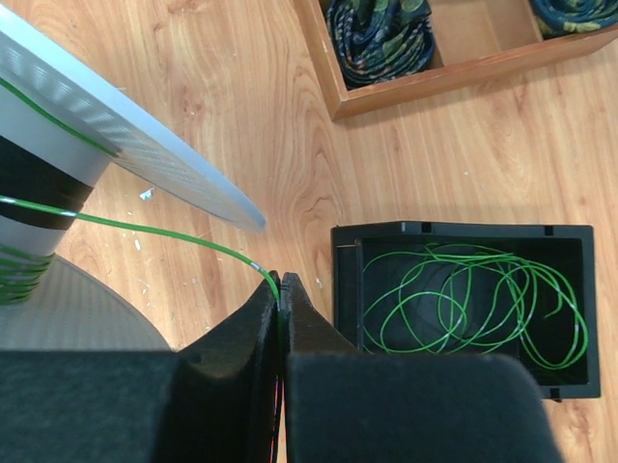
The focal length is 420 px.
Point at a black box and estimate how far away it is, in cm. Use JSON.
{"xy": [555, 246], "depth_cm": 30.3}
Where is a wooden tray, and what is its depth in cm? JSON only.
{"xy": [490, 42], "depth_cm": 37.7}
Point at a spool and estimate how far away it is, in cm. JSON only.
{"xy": [15, 105], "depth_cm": 10.7}
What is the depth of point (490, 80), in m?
0.376
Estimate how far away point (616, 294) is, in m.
0.373
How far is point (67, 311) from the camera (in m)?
0.138
